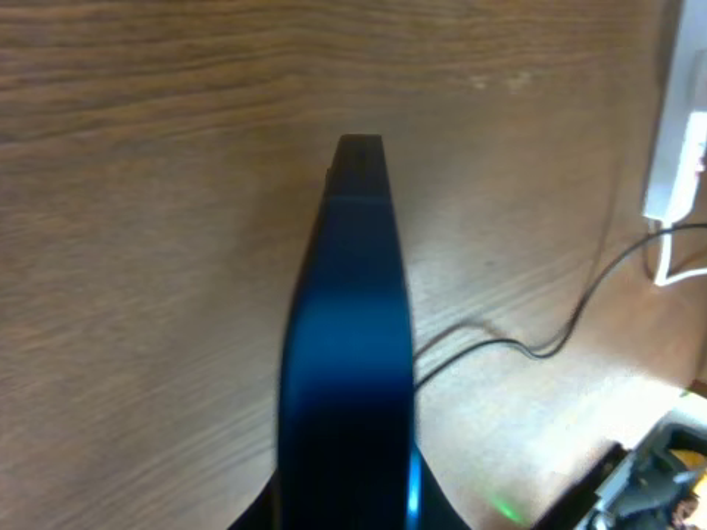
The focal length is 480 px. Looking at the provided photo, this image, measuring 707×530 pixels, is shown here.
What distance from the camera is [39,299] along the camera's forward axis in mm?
163

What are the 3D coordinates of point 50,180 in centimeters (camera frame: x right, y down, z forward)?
(-9.7, -2.7, 15.5)

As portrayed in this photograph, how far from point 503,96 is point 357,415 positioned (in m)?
0.265

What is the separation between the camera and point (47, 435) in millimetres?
177

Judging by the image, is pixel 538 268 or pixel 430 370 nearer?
pixel 430 370

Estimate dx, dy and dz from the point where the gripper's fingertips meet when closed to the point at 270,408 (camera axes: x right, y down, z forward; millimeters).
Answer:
(-43, 37, 143)

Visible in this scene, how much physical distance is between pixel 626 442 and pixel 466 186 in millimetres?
570

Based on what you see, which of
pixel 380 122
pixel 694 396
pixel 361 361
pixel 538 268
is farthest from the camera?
pixel 694 396

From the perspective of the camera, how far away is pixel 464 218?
0.290 metres

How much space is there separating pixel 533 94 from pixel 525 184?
0.189 feet

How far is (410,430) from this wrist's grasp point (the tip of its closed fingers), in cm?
3.6

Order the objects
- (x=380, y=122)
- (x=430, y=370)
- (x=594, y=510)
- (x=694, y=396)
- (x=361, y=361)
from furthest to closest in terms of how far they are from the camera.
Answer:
1. (x=694, y=396)
2. (x=594, y=510)
3. (x=430, y=370)
4. (x=380, y=122)
5. (x=361, y=361)

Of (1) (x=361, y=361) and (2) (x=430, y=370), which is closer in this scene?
(1) (x=361, y=361)

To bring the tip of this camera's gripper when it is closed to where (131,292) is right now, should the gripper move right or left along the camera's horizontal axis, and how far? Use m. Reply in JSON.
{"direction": "left", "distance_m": 0.085}

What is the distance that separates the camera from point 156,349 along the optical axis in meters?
0.194

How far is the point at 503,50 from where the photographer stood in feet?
0.883

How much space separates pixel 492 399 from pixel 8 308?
1.072 feet

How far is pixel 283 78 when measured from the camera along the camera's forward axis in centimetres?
19.4

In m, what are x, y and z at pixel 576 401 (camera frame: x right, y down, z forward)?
(0.233, 0.142, 0.490)

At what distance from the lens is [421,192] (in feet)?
0.855

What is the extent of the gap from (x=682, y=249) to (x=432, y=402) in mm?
441

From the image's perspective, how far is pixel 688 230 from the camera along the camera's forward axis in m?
0.560

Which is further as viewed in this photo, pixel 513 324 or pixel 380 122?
pixel 513 324

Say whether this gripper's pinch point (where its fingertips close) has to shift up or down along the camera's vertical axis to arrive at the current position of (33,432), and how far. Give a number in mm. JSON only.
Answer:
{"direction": "down", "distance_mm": 26}

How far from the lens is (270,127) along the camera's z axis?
0.196 meters

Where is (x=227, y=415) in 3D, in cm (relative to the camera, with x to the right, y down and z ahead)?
(-5.8, 7.0, 22.3)

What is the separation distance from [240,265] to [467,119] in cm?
15.2
